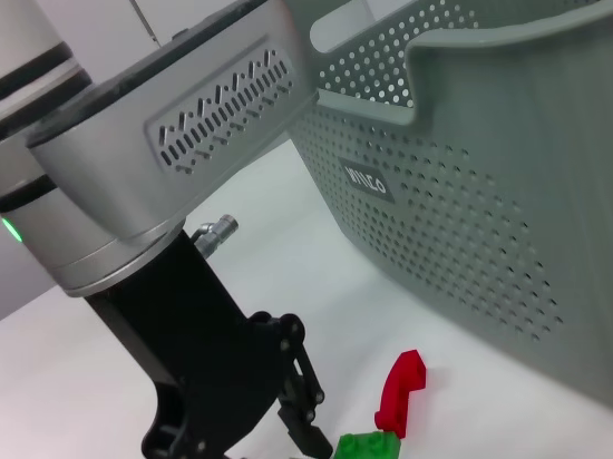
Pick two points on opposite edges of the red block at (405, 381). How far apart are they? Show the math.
True size: about 4.6 cm
Endpoints: (386, 430), (417, 353)
Apparent size = sqrt((417 - 386)^2 + (430 - 353)^2) = 83 px
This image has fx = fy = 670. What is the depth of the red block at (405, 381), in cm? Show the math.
Distance = focal length * true size / apparent size = 670 * 4.6 / 83 = 37.1 cm
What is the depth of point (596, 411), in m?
0.321
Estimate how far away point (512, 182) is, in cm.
25.9
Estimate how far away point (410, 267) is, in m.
0.403
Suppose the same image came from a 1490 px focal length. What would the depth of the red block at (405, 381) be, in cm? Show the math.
Distance = focal length * true size / apparent size = 1490 * 4.6 / 83 = 82.6 cm
